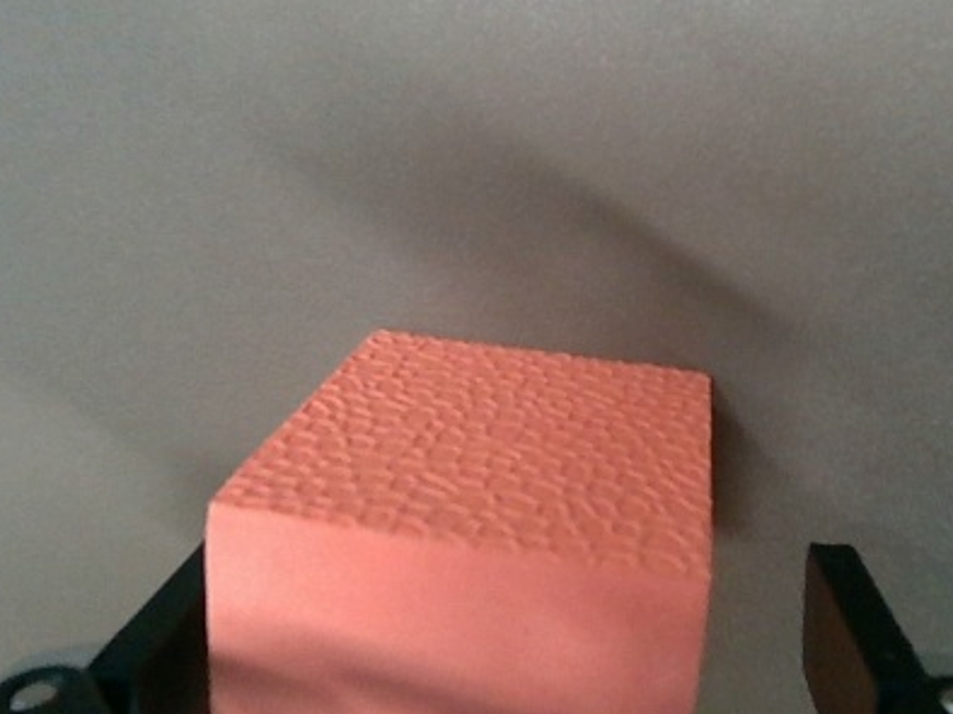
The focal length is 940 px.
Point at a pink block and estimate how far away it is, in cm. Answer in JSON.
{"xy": [463, 553], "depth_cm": 11.2}
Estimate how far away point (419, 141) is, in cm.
16.1
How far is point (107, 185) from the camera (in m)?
0.17
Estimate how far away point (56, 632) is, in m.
0.20
